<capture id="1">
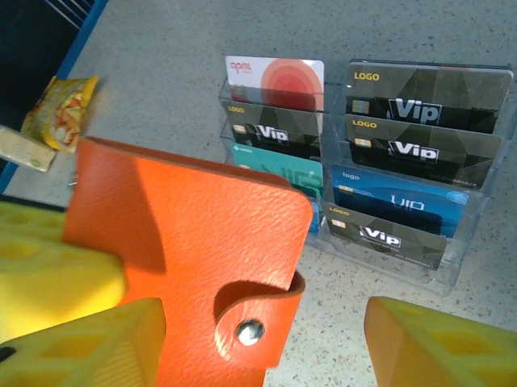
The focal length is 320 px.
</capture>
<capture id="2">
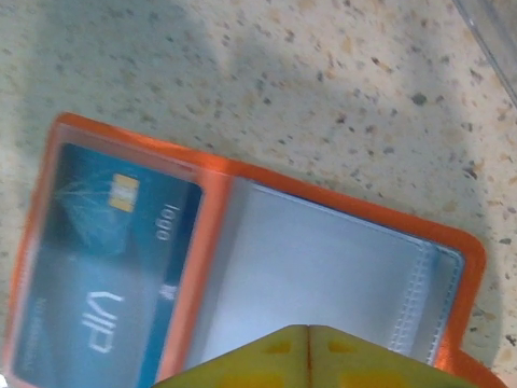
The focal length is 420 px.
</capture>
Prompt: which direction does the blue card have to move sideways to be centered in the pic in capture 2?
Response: Right.

